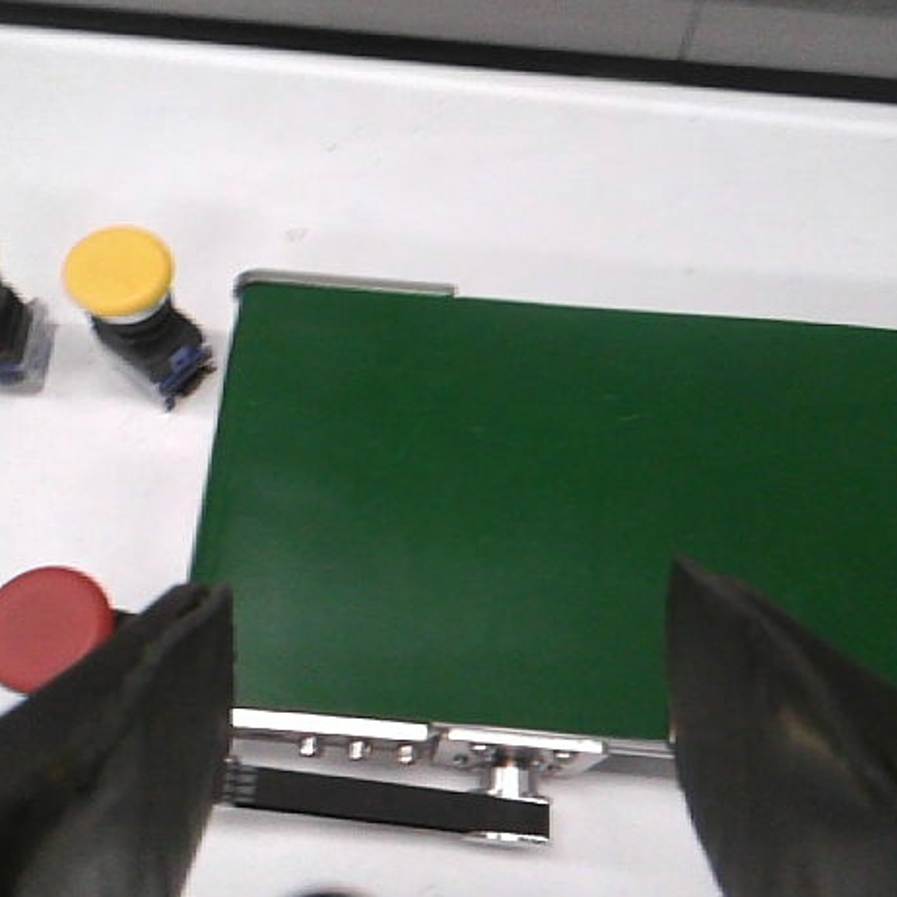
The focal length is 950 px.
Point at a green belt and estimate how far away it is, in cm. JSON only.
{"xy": [639, 511], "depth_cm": 30.8}
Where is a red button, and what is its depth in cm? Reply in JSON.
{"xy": [47, 628], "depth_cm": 27.9}
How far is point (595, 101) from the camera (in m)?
0.476
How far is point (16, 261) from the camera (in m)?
0.426
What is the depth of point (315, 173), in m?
0.450
